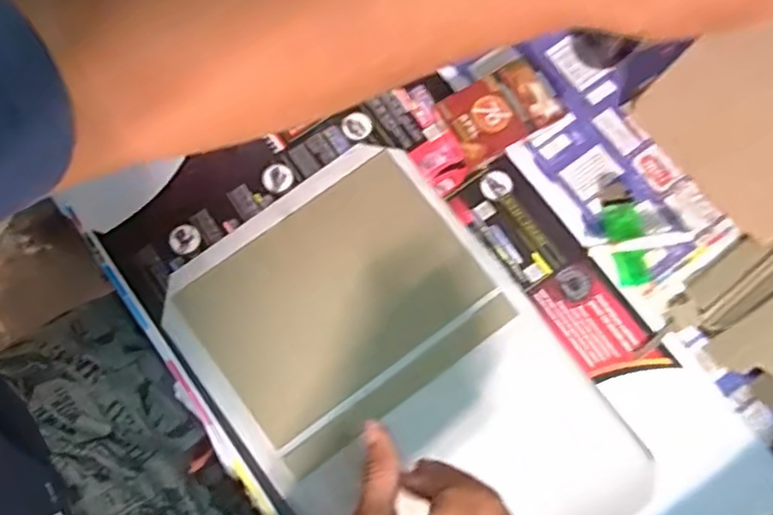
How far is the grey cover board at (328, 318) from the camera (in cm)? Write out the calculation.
Edges: (223, 377), (440, 213)
Physical span ≈ 21.2 cm
Span in the image = √((440 − 223)² + (377 − 213)²) = 272 px
Focal length ≈ 650 px
Depth = focal length × physical span / span in the image = 650 × 21.2 / 272 = 50.7 cm
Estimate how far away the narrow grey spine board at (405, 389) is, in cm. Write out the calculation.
Edges: (290, 471), (508, 301)
Physical span ≈ 20.8 cm
Span in the image = √((508 − 290)² + (471 − 301)²) = 276 px
Depth = focal length × physical span / span in the image = 650 × 20.8 / 276 = 49.0 cm
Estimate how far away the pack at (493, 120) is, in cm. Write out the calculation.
Edges: (454, 137), (545, 82)
Physical span ≈ 8.7 cm
Span in the image = √((545 − 454)² + (137 − 82)²) = 106 px
Depth = focal length × physical span / span in the image = 650 × 8.7 / 106 = 53.3 cm
